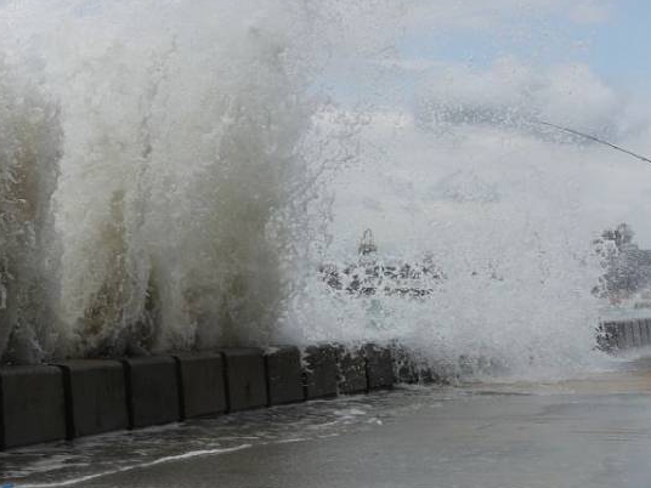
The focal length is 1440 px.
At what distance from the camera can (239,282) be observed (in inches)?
587

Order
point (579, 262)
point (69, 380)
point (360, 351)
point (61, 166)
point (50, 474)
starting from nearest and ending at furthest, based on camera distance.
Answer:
point (50, 474) → point (69, 380) → point (61, 166) → point (360, 351) → point (579, 262)

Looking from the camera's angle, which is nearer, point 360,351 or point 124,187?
point 124,187

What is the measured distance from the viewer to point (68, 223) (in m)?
13.0

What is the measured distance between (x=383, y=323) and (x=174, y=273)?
20.5 feet

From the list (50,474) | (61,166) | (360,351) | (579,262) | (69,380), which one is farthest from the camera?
(579,262)

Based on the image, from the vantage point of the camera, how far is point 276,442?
10317 mm

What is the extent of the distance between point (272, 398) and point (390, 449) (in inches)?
170

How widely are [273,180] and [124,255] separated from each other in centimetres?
281

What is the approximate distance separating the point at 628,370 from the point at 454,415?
26.4 ft

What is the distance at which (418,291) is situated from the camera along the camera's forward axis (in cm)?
2069

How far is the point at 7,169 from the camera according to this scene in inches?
417

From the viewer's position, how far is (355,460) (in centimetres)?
908

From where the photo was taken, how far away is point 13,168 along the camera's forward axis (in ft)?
35.4

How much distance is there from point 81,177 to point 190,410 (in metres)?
2.45

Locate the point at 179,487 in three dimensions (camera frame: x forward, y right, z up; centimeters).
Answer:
(775, -79, -131)

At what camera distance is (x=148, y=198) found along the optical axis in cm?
1344

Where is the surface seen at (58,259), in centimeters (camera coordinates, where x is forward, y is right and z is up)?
(1148, -212, -12)

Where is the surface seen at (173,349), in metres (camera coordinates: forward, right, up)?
(13.75, -1.45, -1.00)

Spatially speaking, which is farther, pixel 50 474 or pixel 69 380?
pixel 69 380

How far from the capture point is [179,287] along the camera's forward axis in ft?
45.3

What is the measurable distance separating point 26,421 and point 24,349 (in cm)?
124
